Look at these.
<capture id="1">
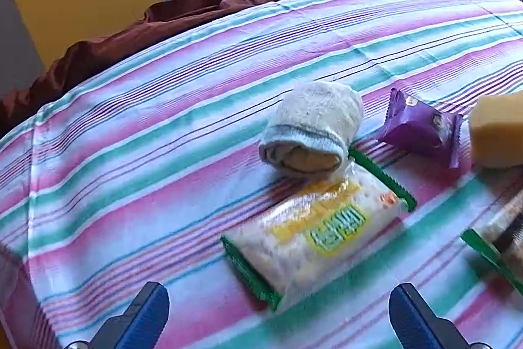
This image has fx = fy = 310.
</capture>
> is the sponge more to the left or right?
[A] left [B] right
[B] right
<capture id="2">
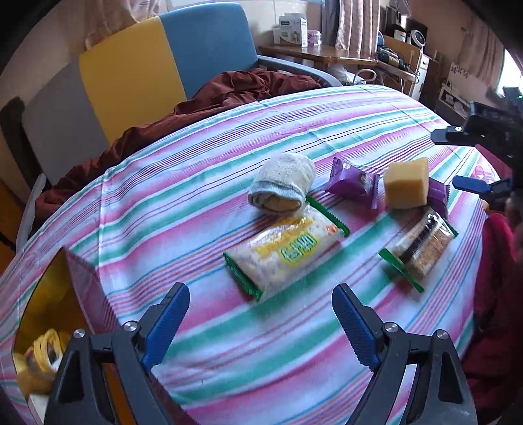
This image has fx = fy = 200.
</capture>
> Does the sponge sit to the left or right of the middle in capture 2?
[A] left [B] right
[B] right
